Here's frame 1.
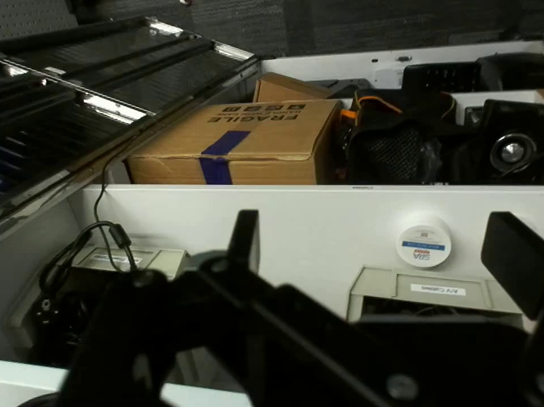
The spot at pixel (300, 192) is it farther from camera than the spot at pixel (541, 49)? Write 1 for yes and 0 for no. 0
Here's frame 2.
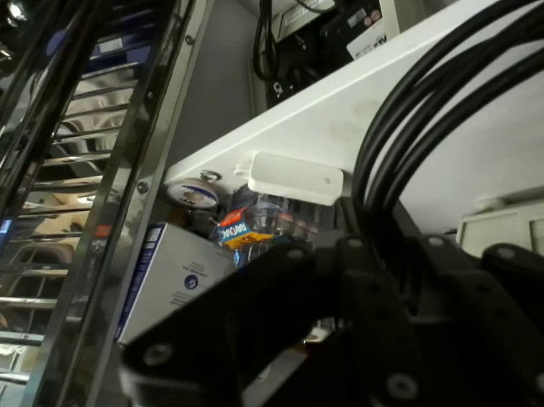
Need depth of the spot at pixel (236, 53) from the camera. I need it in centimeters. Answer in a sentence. That's 54.6 cm.
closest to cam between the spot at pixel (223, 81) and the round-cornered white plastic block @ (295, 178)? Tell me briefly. The round-cornered white plastic block @ (295, 178), it seems.
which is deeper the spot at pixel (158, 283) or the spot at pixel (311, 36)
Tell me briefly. Farther: the spot at pixel (311, 36)
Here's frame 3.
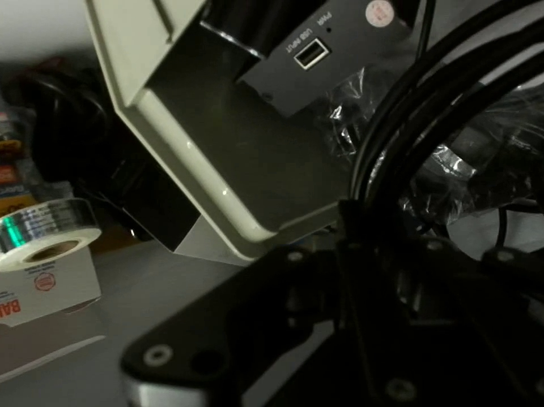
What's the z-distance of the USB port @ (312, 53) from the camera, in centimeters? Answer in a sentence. I'd estimate 16.8 cm.
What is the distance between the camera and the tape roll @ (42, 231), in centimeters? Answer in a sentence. It's about 25.3 cm away.
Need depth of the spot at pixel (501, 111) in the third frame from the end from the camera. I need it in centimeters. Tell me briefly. About 64.0 cm from the camera.
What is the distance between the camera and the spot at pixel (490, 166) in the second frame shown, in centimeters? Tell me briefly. 27.9 cm.
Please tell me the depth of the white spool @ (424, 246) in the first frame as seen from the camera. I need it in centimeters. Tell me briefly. Estimated at 47.8 cm.
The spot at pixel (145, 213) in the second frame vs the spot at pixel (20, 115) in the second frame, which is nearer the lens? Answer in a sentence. Pretty sure it's the spot at pixel (145, 213) in the second frame.
